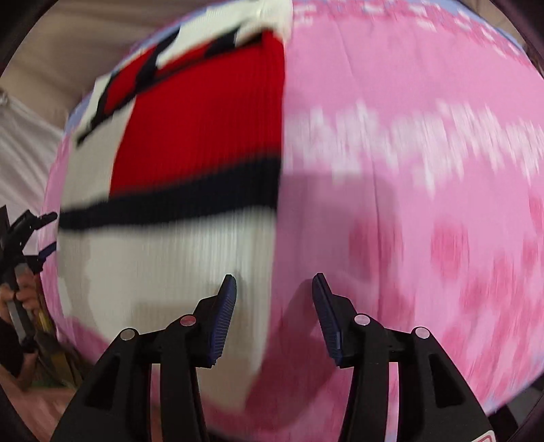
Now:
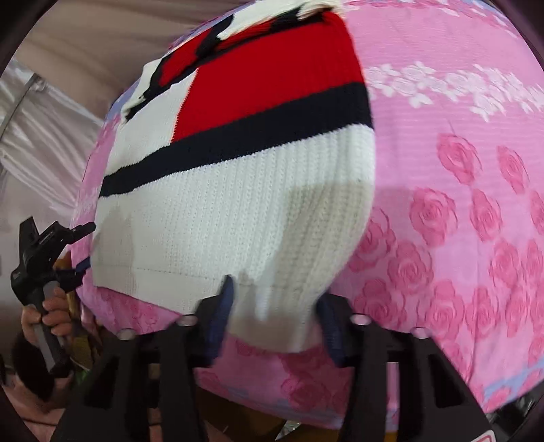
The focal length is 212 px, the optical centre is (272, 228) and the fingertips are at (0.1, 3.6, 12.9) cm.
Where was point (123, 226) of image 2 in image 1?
[80, 264]
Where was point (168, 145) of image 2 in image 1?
[107, 199]
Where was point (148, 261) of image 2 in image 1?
[103, 307]
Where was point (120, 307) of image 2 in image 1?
[89, 338]
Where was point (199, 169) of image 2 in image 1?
[131, 238]
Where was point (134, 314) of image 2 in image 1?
[101, 346]
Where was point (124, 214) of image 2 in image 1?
[80, 254]
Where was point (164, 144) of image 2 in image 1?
[104, 196]
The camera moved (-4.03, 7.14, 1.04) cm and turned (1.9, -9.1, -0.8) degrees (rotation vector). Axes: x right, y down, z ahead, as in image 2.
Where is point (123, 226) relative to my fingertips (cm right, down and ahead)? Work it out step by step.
Same point in image 1: (80, 264)
Lens distortion: too large to triangulate
Depth ≈ 22.9 cm
Right of the camera ≈ -19.8 cm
Down from the camera ≈ -0.2 cm
From the fingertips = (right, down, depth) - fingertips = (-19.8, -0.2, 22.9) - (0.1, 3.6, 12.9) = (-19.9, -3.8, 10.0) cm
Would closing now pinch that exact spot? no
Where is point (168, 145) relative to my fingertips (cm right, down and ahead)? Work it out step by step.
Same point in image 1: (107, 199)
Lens distortion: too large to triangulate
Depth ≈ 21.1 cm
Right of the camera ≈ -12.2 cm
Down from the camera ≈ -9.7 cm
From the fingertips = (right, down, depth) - fingertips = (-12.2, -9.7, 21.1) - (0.1, 3.6, 12.9) = (-12.3, -13.3, 8.2) cm
Would closing now pinch that exact spot? no
